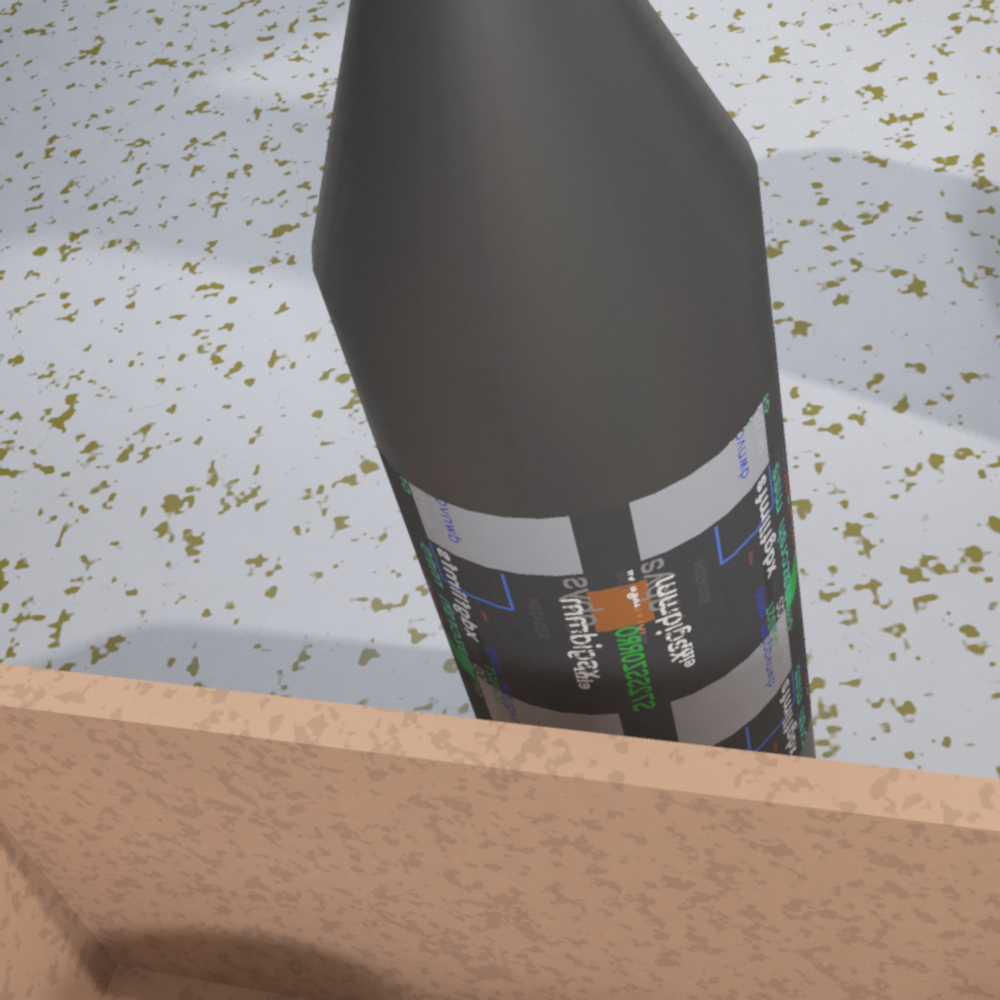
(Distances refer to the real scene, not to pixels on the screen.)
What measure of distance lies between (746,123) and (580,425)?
1.189ft

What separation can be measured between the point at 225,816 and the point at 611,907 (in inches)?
3.07

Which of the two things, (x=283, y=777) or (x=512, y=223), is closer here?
(x=512, y=223)

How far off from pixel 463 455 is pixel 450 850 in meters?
0.083

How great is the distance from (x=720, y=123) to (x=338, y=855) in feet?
0.521

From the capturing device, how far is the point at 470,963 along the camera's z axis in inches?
13.34

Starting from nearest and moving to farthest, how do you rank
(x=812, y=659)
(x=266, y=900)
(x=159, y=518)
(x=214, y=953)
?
(x=266, y=900) → (x=214, y=953) → (x=812, y=659) → (x=159, y=518)

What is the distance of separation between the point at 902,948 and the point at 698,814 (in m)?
0.050

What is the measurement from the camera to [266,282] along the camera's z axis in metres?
0.577

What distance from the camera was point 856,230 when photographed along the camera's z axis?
532mm

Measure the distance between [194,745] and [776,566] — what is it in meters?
0.115

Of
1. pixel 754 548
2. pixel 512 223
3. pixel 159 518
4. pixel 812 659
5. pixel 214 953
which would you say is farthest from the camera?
pixel 159 518

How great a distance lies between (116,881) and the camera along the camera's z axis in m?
0.356

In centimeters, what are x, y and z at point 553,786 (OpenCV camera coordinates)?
(0.9, 4.9, 27.3)

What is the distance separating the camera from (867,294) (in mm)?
510

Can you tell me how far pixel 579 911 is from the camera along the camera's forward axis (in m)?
0.306

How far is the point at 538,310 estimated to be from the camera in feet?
0.784

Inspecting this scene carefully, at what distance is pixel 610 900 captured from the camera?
0.299m

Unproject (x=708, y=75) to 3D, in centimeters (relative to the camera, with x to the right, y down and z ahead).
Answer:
(7.9, -16.2, 60.9)

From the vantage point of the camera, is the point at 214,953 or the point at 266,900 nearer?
the point at 266,900

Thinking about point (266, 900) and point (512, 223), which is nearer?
point (512, 223)

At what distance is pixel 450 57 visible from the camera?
225mm

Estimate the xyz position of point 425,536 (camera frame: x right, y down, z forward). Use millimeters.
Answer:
(-14, 7, 293)
